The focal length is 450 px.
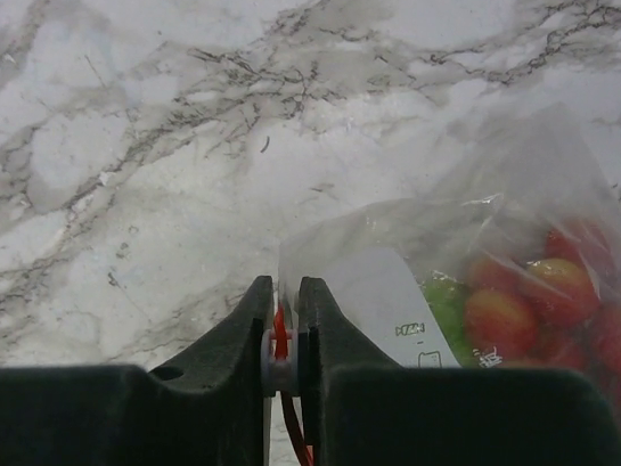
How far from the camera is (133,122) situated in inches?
10.82

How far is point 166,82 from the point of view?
27.1 centimetres

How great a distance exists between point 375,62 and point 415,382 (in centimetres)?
26.3

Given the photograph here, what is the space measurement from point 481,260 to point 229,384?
0.803ft

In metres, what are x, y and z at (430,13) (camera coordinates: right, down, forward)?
(0.071, -0.131, 0.264)

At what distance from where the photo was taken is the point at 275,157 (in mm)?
277

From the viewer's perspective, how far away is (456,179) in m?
0.279

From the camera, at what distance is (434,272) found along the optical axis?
283mm

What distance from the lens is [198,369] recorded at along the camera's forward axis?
75 millimetres

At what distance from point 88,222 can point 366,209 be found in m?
0.177

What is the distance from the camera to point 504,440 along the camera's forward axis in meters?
0.031

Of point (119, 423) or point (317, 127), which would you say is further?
point (317, 127)

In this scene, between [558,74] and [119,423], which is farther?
[558,74]

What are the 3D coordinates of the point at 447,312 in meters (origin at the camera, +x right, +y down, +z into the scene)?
(0.084, 0.049, 0.276)

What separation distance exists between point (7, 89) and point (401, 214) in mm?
256

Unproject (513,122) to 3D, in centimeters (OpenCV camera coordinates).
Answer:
(12.4, -6.8, 27.3)

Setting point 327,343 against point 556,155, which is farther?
point 556,155

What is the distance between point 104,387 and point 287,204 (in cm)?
25.0

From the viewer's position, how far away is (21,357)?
0.977 feet

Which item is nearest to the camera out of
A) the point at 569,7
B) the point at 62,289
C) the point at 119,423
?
the point at 119,423

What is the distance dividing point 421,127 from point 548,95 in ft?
0.262

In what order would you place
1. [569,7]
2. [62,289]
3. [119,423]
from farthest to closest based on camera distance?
[62,289]
[569,7]
[119,423]

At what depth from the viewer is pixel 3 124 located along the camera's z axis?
275 millimetres
